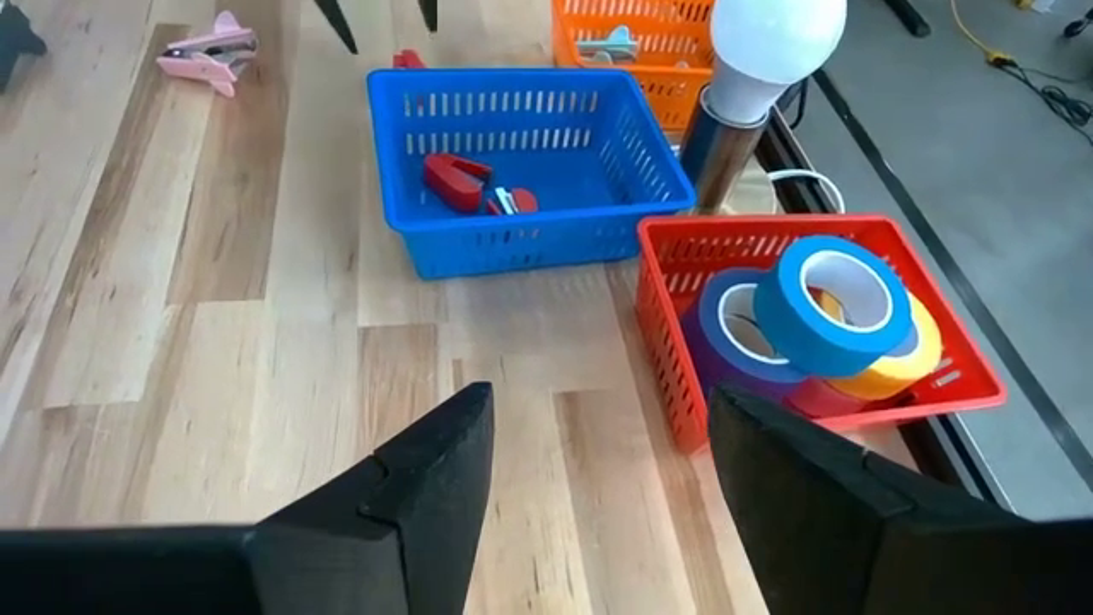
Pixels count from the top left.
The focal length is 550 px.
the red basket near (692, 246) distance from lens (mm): 285
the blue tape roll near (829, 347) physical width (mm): 57
